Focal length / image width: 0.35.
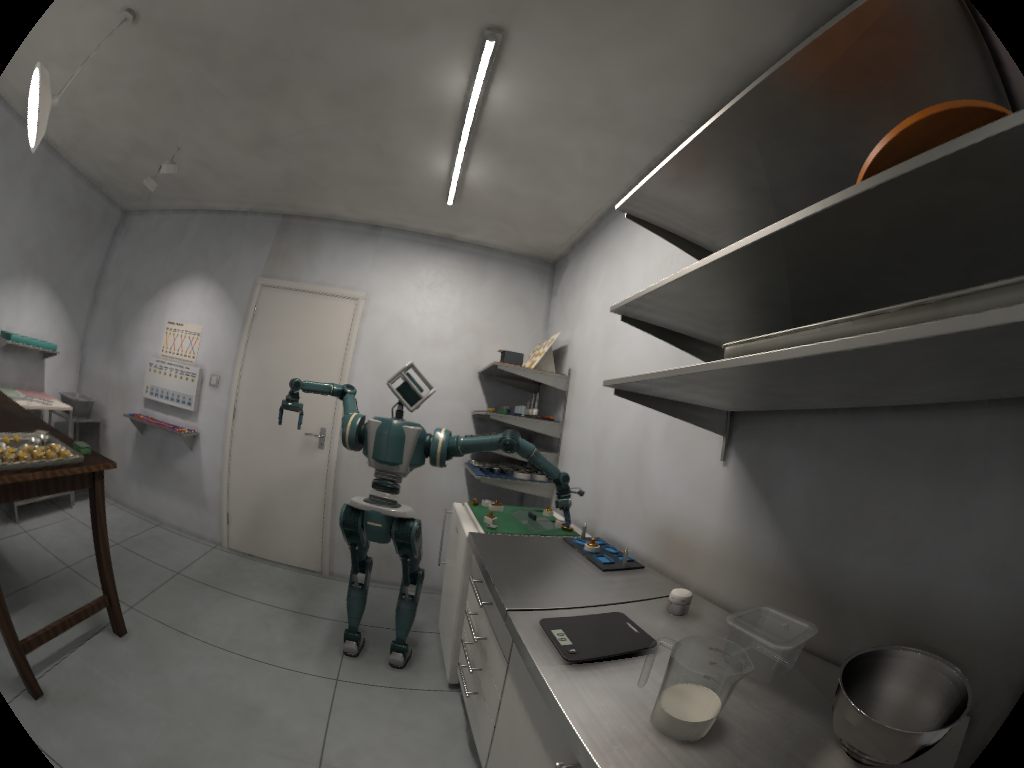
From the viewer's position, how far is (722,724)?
1.012 ft

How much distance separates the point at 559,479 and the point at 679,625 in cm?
92.1

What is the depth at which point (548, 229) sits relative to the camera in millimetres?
2228

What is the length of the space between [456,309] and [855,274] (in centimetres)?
236.0

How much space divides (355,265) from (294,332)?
648 mm

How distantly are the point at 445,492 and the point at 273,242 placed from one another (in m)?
2.28

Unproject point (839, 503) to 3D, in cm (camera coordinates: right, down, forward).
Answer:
(69.9, 25.5, 51.2)

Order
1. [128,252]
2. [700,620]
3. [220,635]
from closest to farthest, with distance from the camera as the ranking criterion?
[700,620], [220,635], [128,252]

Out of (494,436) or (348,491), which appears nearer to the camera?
(494,436)

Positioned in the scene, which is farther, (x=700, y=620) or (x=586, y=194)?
(x=586, y=194)

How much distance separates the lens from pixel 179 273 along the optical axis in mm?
1920

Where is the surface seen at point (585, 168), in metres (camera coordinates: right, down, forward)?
(0.369, -1.081, 1.558)

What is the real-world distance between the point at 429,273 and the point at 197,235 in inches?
82.18

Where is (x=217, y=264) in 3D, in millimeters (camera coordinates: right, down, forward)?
(-2285, -927, 2028)

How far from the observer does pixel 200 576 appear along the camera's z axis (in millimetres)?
1419

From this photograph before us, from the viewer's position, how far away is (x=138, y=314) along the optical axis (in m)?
1.78

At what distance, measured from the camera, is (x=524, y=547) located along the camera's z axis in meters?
1.21

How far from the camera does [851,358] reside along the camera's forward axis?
27.8cm

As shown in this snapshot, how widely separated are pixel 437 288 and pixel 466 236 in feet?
1.46

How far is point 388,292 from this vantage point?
93.88 inches

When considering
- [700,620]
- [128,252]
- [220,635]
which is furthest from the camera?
[128,252]

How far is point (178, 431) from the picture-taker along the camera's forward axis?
171.4 centimetres

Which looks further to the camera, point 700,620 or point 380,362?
point 380,362
